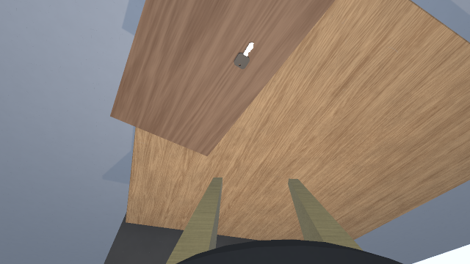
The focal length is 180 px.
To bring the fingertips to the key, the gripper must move 0.4 cm to the left, 6.5 cm up and 23.5 cm forward.
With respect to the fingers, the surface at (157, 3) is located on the left.
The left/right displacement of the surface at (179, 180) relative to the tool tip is 17.1 cm to the left.
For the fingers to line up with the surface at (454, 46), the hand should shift 34.8 cm to the right.
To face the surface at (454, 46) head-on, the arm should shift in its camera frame up.
